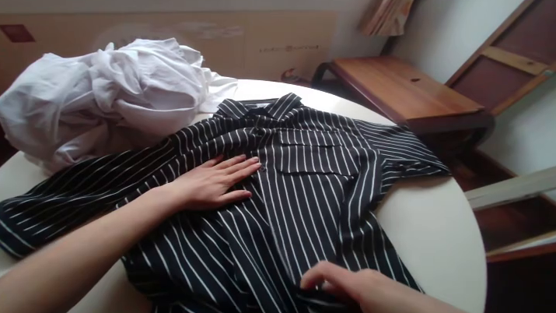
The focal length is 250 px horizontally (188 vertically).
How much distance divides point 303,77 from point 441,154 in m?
1.007

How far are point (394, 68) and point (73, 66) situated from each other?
4.683 ft

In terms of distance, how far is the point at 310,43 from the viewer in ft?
4.738

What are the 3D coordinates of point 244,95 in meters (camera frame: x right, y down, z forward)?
(-0.088, -0.205, 0.603)

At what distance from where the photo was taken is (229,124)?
490 mm

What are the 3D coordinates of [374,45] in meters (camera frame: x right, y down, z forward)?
(0.638, -0.977, 1.605)

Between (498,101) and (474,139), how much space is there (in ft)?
0.797

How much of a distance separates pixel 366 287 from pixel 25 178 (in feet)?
1.750

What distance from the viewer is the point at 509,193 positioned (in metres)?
1.004

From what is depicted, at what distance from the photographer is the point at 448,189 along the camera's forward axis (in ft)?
1.431

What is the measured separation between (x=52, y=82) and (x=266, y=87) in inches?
17.86

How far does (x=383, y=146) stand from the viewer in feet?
1.649

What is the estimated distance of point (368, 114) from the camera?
58.2 cm

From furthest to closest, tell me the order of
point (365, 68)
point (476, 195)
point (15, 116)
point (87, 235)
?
point (365, 68) → point (476, 195) → point (15, 116) → point (87, 235)

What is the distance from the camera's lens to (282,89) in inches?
25.42

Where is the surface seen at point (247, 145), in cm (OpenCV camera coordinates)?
(-5.9, -2.8, 45.9)

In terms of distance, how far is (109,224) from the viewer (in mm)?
270

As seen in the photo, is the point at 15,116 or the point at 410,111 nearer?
the point at 15,116

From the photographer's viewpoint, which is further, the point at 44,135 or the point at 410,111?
the point at 410,111

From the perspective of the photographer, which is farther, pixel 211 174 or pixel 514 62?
pixel 514 62

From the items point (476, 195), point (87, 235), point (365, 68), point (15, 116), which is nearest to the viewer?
point (87, 235)

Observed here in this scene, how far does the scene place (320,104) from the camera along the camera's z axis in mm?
581

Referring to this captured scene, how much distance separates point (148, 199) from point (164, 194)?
0.021m
